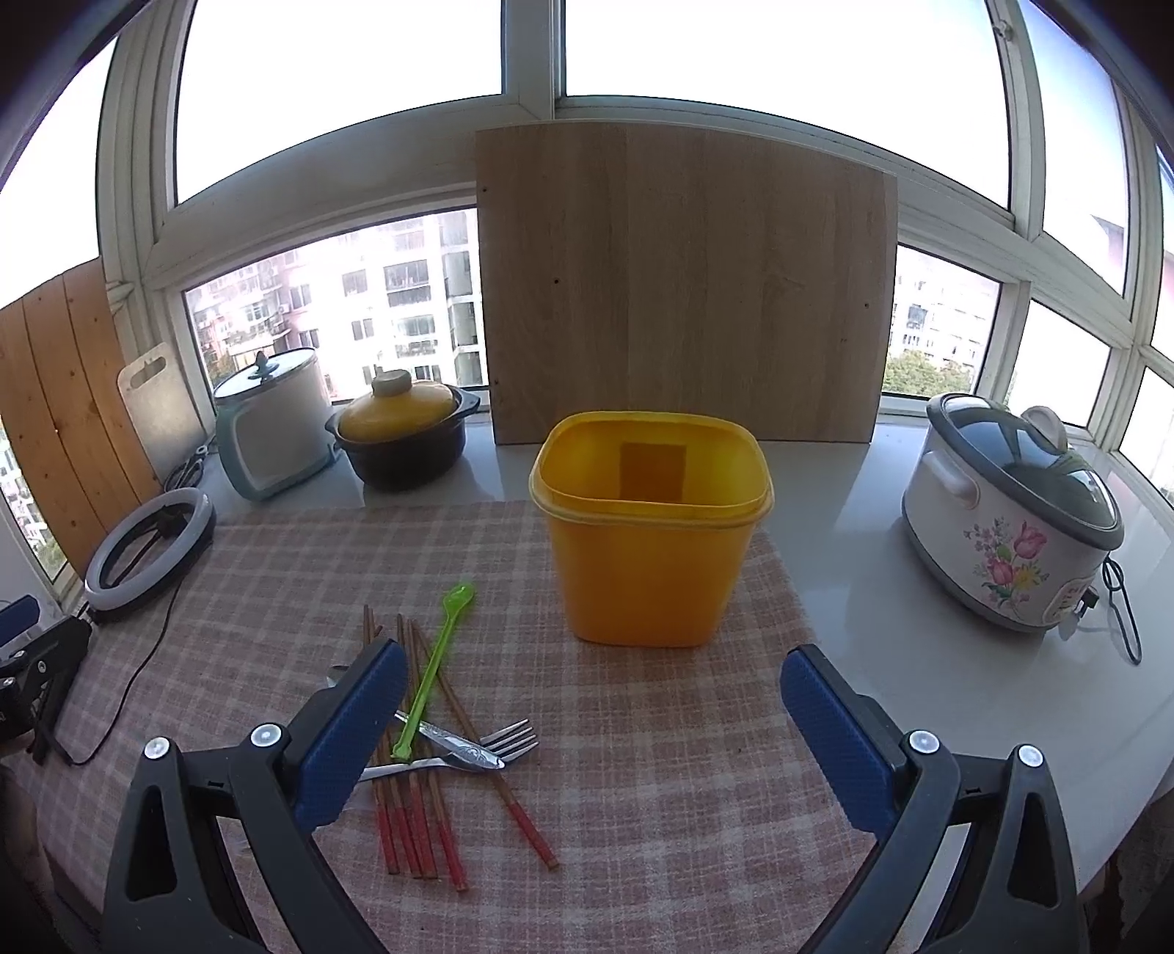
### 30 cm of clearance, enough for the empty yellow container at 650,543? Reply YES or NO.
YES

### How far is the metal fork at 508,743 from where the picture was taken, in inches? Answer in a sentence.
The z-distance from the camera to the metal fork at 508,743 is 10.4 in.

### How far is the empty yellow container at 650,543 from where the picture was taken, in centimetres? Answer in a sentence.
In this image, the depth of the empty yellow container at 650,543 is roughly 24.7 cm.

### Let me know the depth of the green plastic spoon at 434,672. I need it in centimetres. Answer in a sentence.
Along the camera's viewing axis, the green plastic spoon at 434,672 is 29.7 cm out.

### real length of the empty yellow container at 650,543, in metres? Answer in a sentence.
In the real world, the longest dimension of the empty yellow container at 650,543 is about 0.171 m.

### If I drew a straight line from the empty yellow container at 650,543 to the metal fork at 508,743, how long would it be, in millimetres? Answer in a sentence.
distance from the empty yellow container at 650,543 to the metal fork at 508,743 is roughly 161 mm

